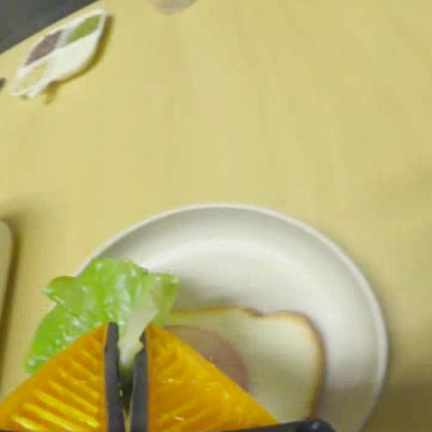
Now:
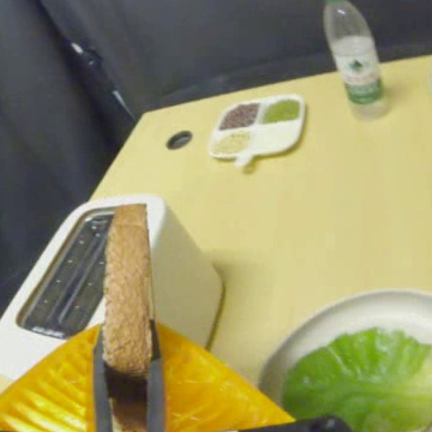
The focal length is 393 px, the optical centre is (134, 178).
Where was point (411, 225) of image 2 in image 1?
[227, 115]
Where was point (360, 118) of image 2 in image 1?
[166, 12]
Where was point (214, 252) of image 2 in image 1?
[12, 201]
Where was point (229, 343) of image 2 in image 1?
[24, 308]
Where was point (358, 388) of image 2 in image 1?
hidden
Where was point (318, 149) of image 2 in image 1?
[119, 57]
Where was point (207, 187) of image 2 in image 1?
[11, 131]
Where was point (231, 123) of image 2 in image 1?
[35, 56]
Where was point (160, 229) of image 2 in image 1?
out of view
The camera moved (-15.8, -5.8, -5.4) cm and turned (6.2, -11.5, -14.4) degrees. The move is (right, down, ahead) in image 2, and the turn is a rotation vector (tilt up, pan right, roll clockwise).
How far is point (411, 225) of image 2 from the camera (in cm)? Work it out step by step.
Same point in image 1: (227, 115)
Lens distortion: too large to triangulate
Estimated depth ≈ 36.0 cm
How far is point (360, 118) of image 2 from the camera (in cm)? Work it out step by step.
Same point in image 1: (166, 12)
Lens distortion: too large to triangulate
Estimated depth ≈ 54.1 cm
